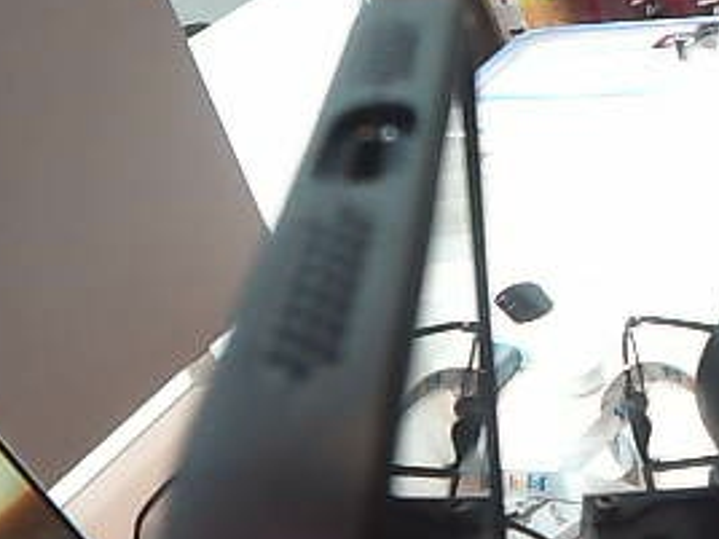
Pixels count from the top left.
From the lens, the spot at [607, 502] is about twenty-eight centimetres away.
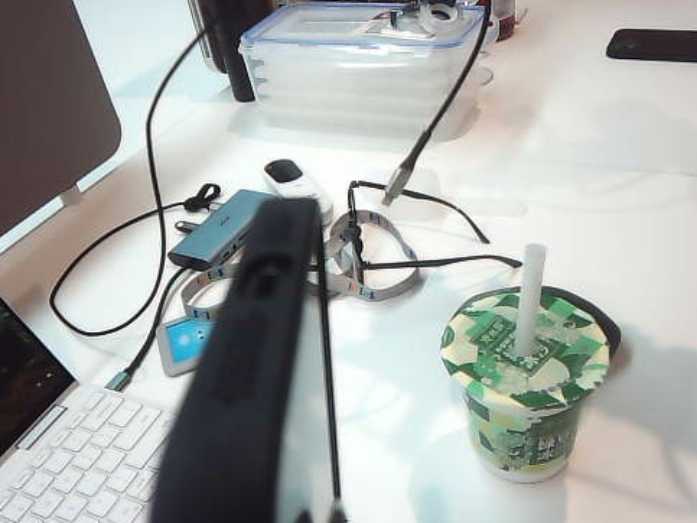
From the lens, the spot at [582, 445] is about forty-two centimetres away.
